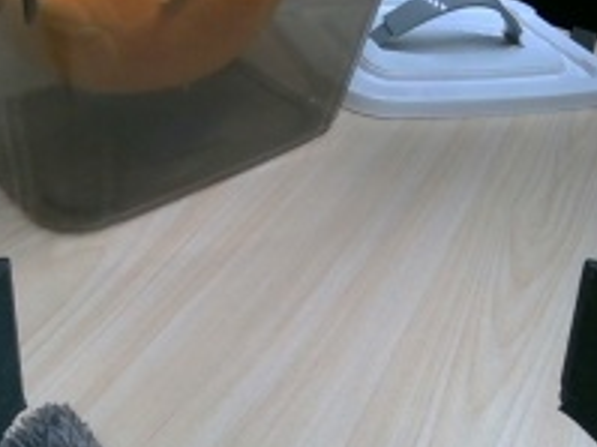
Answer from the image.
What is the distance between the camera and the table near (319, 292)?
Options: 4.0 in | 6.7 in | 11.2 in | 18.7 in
11.2 in
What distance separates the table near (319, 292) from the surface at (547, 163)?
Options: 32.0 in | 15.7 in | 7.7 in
7.7 in
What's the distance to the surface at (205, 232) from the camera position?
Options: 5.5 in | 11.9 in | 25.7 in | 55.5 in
11.9 in
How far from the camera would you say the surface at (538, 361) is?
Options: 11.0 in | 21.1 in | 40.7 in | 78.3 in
11.0 in
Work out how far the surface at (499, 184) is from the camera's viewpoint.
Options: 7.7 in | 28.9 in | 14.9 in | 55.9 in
14.9 in
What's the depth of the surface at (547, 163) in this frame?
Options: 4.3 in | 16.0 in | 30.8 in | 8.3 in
16.0 in
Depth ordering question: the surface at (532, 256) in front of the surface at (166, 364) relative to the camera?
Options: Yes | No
No
